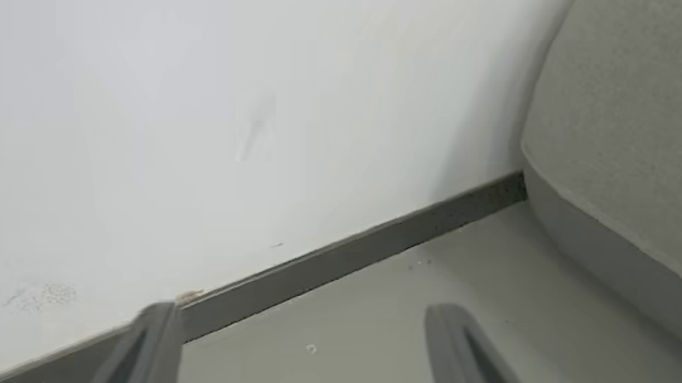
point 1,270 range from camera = 39.1 cm
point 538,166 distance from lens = 57.0 cm
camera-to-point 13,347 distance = 42.8 cm
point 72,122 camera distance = 36.5 cm
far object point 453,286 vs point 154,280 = Point 453,286
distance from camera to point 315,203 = 53.2 cm
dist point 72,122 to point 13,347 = 18.3 cm
